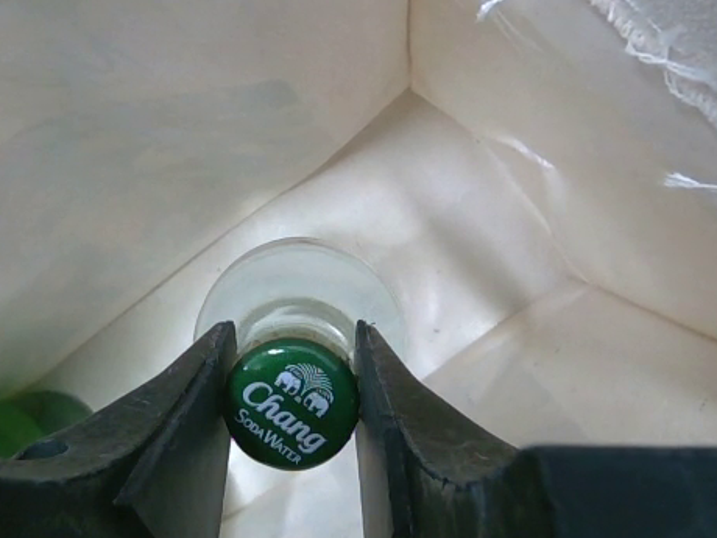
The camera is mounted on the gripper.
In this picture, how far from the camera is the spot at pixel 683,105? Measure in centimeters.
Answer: 7.9 centimeters
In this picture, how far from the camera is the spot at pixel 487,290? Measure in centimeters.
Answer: 31.0 centimeters
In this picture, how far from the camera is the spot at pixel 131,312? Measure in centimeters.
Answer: 31.2 centimeters
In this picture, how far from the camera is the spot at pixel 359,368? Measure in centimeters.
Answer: 12.6 centimeters
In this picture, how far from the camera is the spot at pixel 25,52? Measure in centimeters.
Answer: 10.6 centimeters
